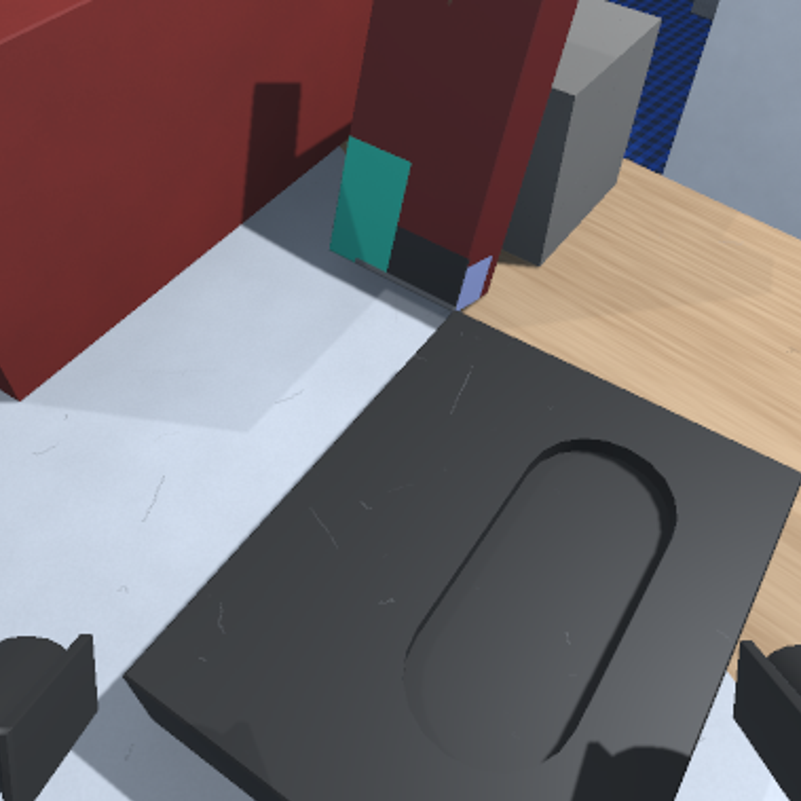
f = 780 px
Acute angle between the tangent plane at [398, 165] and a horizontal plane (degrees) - 71 deg
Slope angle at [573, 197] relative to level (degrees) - 90 deg
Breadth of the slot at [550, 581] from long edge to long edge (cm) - 3cm
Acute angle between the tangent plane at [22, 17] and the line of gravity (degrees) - 88 deg
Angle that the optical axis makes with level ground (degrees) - 50 deg
